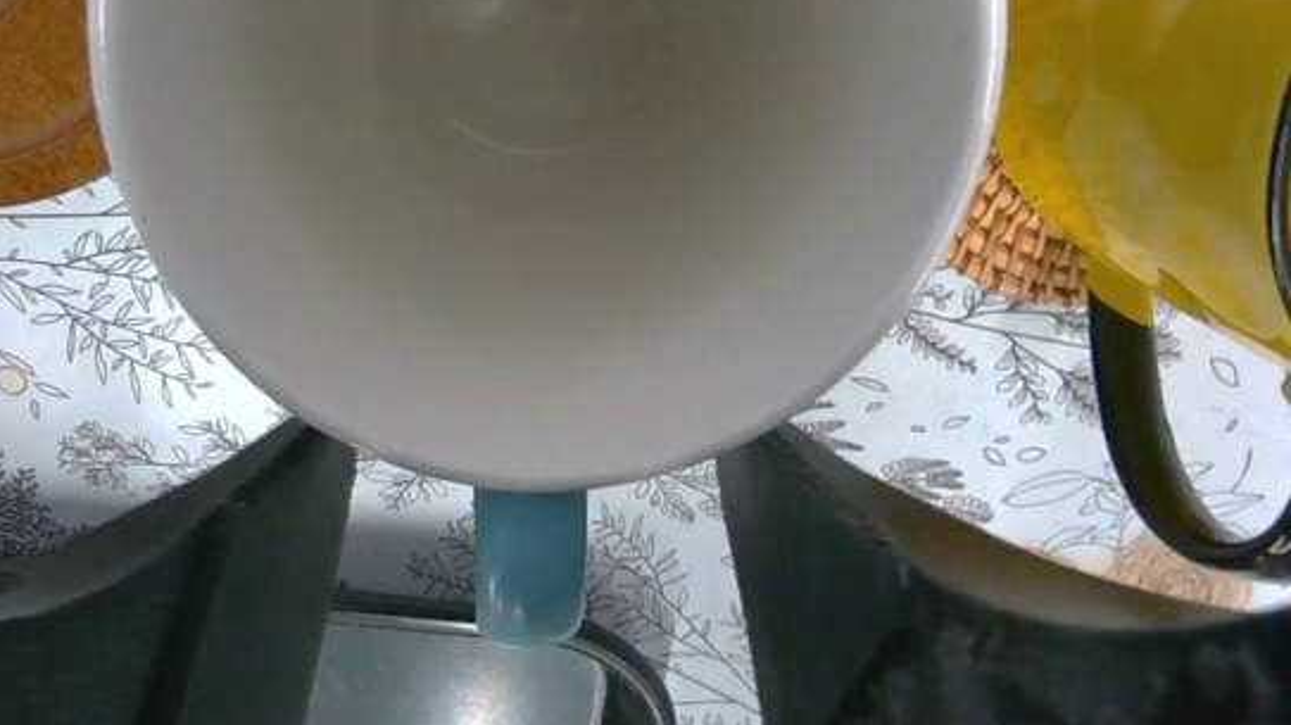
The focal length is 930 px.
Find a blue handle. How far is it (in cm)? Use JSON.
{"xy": [531, 571], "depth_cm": 10.8}
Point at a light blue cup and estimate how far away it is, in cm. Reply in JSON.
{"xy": [543, 77], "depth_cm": 17.6}
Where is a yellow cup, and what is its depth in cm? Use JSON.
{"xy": [1149, 32], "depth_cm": 12.9}
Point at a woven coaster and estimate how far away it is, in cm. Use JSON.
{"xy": [1006, 229], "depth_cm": 19.7}
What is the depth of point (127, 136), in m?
0.08
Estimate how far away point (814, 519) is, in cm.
9.7
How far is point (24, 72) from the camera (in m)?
0.18
